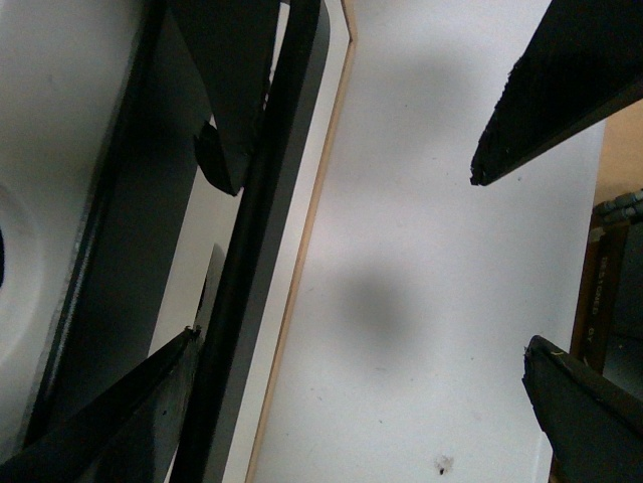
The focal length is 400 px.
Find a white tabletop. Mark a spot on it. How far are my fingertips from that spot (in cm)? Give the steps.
Where the fingertips would meet: pixel (356, 331), depth ≈ 10.2 cm
White tabletop: pixel (402, 152), depth ≈ 24.7 cm
Ahead = object depth − fingertip depth = 24.7 − 10.2 = 14.5 cm
Right of the fingertips ≈ 4.1 cm
Down from the fingertips ≈ -8.0 cm
Straight-line distance = √(ahead² + right² + down²) = √(14.5² + 4.1² + (-8.0)²) = 17.1 cm
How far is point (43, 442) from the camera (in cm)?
6.2
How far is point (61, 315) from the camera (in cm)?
8.4
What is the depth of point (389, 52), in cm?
25.7
